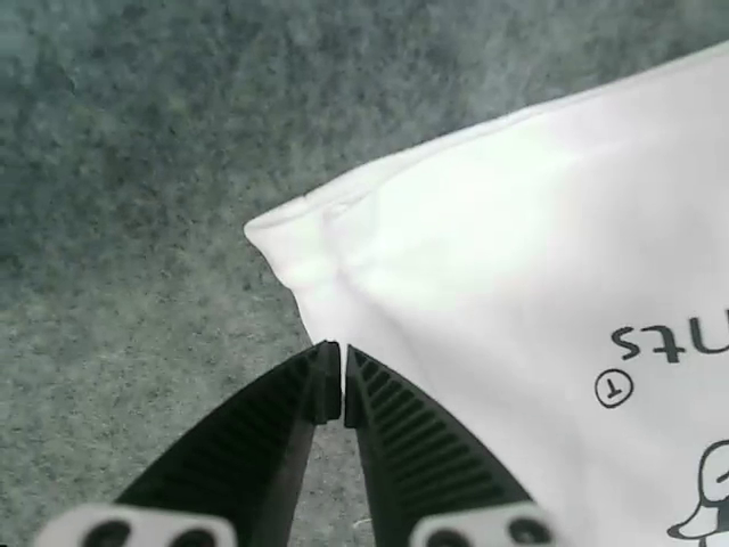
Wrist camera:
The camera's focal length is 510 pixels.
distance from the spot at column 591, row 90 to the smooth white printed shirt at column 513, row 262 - 4.3cm
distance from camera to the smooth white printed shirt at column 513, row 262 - 13.0cm
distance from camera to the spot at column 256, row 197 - 13.2cm
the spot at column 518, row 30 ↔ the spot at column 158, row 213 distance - 9.8cm
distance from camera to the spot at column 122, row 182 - 13.2cm
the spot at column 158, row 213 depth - 13.6cm
